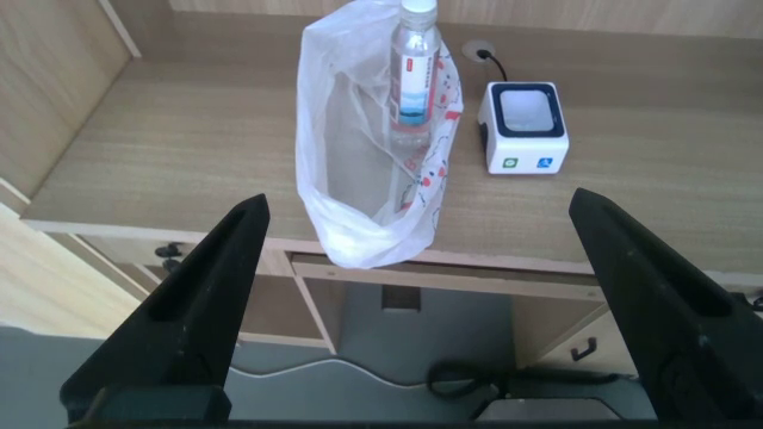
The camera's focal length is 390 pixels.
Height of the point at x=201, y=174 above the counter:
0 centimetres
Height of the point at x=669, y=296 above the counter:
33 centimetres
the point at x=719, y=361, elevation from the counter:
34 centimetres
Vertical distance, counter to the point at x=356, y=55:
6 centimetres
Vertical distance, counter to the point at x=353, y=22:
10 centimetres
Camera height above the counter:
41 centimetres
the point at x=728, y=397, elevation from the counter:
33 centimetres
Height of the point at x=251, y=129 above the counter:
0 centimetres
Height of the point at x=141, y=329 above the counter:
33 centimetres
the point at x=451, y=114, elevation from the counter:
8 centimetres
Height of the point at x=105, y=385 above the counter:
34 centimetres
